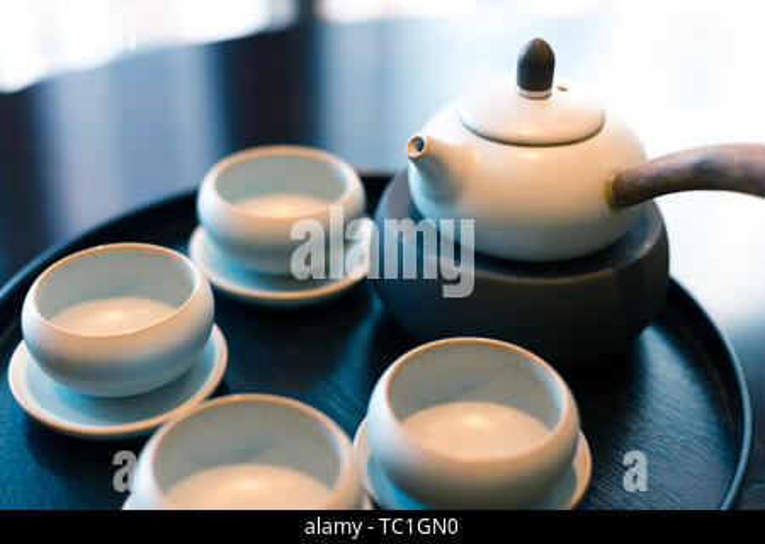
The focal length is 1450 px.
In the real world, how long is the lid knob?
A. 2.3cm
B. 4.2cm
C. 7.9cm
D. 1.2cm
A. 2.3cm
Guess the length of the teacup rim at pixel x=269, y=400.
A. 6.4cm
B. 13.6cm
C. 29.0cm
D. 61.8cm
A. 6.4cm
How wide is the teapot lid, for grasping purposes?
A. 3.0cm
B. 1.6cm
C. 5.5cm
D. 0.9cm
C. 5.5cm
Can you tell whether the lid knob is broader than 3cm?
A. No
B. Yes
A. No
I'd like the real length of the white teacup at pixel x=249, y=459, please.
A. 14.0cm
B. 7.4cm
B. 7.4cm
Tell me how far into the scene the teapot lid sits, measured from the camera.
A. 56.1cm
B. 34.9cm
A. 56.1cm
